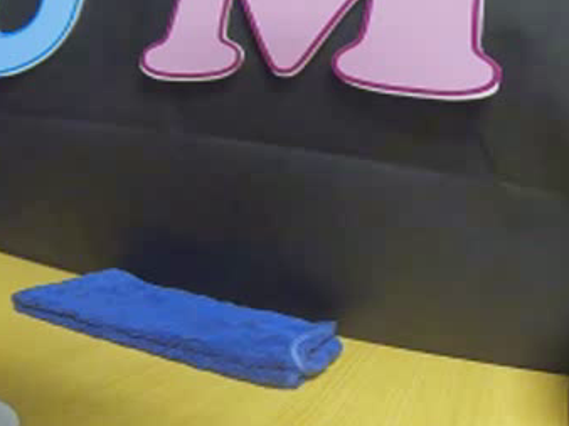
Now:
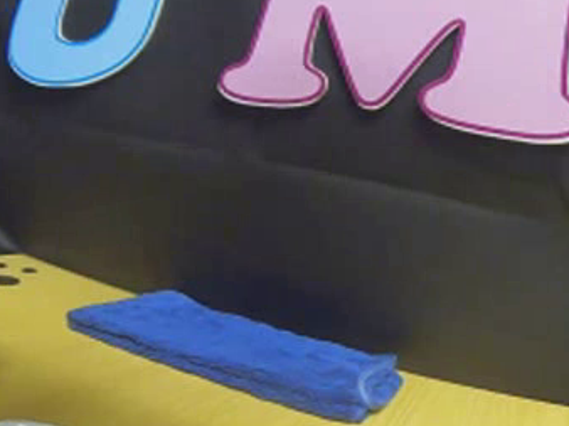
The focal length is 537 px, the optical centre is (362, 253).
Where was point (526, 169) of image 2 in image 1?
[445, 128]
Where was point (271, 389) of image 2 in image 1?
[207, 358]
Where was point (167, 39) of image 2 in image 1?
[92, 24]
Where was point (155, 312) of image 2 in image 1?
[97, 290]
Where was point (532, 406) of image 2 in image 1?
[474, 368]
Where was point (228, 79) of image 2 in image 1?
[149, 58]
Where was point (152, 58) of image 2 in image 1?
[78, 43]
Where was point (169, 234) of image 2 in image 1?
[104, 216]
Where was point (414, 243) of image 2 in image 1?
[339, 207]
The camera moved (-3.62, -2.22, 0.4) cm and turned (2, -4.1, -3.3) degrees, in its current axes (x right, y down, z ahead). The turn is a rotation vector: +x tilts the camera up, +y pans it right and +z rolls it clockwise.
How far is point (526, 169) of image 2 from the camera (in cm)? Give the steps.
In image 1: (445, 128)
Lens distortion: too large to triangulate
Estimated depth ≈ 49.6 cm
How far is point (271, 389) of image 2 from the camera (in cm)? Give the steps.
In image 1: (207, 358)
Lens distortion: too large to triangulate
Estimated depth ≈ 48.0 cm
